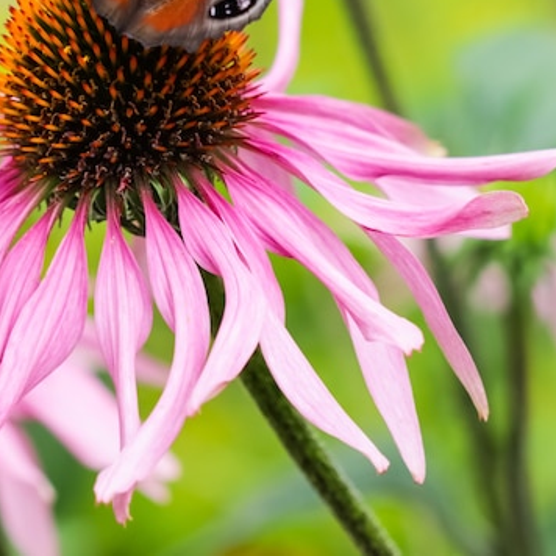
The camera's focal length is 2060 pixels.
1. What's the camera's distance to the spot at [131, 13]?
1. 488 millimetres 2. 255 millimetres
2. 255 millimetres
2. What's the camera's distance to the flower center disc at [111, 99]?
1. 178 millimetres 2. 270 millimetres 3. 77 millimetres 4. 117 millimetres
2. 270 millimetres
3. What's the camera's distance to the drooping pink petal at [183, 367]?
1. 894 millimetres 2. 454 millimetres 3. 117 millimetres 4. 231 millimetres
4. 231 millimetres
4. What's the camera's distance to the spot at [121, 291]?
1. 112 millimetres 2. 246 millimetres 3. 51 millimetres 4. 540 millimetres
2. 246 millimetres
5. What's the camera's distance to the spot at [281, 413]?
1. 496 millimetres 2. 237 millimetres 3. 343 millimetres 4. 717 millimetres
2. 237 millimetres
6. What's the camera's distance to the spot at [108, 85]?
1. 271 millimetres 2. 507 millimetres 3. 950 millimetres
1. 271 millimetres
